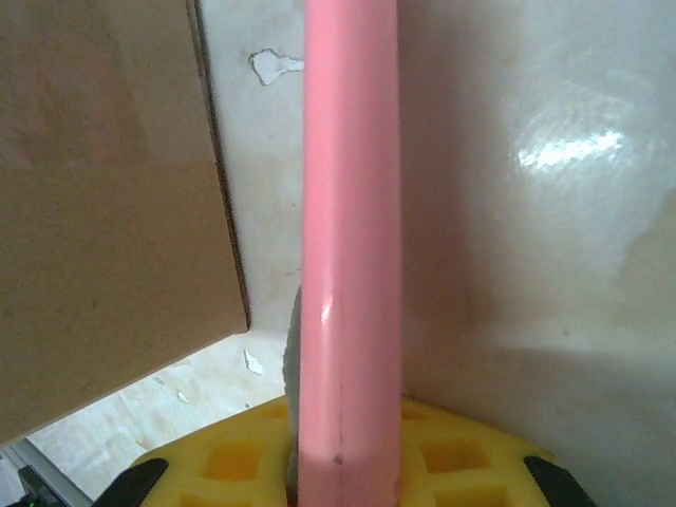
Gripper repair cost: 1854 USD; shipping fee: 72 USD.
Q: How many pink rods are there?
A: There is one pink rod.
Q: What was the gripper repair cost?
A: 1854 USD
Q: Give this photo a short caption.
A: Pink rod between yellow gripper fingers
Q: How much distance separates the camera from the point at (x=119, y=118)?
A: 0.080 m
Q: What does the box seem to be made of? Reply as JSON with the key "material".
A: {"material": "cardboard"}
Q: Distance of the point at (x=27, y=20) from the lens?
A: 0.068 m
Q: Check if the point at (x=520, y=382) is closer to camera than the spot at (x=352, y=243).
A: No
